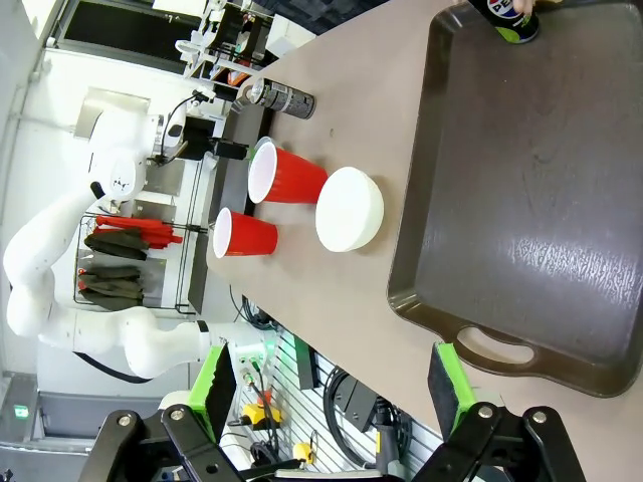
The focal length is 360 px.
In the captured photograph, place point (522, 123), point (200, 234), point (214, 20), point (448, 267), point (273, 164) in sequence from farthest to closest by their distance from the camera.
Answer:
1. point (200, 234)
2. point (214, 20)
3. point (273, 164)
4. point (448, 267)
5. point (522, 123)

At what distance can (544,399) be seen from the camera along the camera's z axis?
0.869ft

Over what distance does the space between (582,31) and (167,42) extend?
3.854 metres

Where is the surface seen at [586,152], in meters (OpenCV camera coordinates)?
(0.231, -0.086, 0.253)

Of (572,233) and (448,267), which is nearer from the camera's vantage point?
(572,233)

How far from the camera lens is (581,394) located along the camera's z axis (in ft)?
0.778

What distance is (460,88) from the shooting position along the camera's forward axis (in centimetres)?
37.6

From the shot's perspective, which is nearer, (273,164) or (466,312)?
(466,312)

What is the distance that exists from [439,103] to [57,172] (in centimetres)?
377.2

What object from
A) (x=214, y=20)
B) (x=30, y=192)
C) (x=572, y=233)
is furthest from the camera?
(x=30, y=192)

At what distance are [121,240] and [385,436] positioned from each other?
382.6 cm

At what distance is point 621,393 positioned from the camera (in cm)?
18.8

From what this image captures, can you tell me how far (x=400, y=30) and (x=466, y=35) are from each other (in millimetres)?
133

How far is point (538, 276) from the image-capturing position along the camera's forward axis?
0.948ft

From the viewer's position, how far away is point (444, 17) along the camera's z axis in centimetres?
37.4

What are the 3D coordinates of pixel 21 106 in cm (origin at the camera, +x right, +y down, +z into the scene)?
(-292.1, -138.5, 246.0)

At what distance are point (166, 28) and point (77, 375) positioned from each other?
394.1 cm

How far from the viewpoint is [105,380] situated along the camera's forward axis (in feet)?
11.790

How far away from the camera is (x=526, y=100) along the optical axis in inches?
11.98

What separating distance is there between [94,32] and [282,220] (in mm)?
3575

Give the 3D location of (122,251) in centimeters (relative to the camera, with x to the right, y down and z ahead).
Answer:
(-221.6, 2.2, 362.4)

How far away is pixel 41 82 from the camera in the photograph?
8.295ft
